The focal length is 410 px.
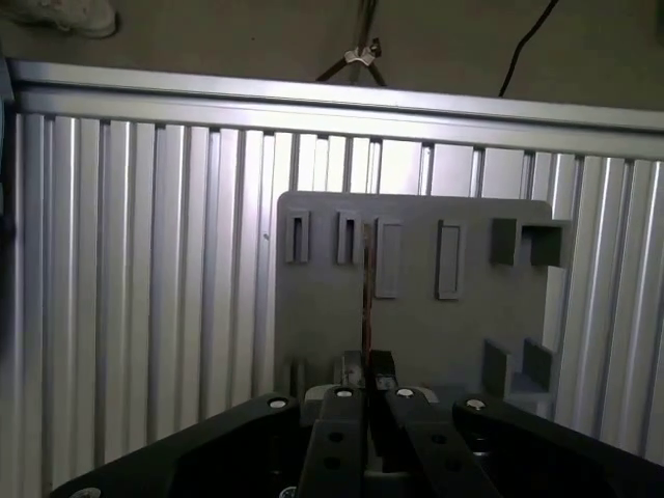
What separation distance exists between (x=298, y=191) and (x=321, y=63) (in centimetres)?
86.9

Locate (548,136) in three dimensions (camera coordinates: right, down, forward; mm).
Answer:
(165, -89, 310)

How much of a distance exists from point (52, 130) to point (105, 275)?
4.44 inches

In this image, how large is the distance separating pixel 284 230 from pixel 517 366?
0.678ft

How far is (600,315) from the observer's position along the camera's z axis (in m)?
0.323

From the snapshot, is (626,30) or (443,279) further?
(626,30)

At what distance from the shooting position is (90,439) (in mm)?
315

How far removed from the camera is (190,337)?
0.312 metres

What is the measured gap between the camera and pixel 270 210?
12.09 inches

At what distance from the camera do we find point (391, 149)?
0.306m

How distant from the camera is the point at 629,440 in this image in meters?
0.332

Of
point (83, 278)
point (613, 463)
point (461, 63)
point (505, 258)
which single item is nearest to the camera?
point (613, 463)

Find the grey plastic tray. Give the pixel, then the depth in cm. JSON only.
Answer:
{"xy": [446, 332], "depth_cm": 31.1}

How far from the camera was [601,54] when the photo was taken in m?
1.098

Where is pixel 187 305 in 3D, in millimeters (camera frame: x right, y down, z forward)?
(-110, 39, 310)

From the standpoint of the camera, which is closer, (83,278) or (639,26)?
(83,278)

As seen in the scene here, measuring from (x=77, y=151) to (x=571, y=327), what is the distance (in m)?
0.400

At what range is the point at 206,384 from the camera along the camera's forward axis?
31.6 centimetres
